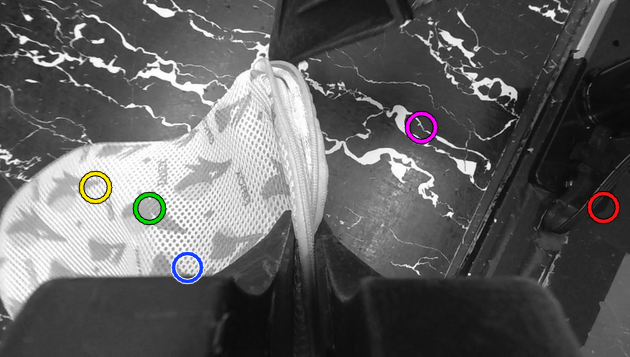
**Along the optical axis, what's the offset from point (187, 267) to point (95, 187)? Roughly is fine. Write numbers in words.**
four centimetres

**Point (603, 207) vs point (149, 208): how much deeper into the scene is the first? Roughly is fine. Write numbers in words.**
seven centimetres

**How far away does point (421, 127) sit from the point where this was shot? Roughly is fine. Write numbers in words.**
twenty-nine centimetres

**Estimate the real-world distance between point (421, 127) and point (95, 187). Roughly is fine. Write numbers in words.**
twenty-seven centimetres

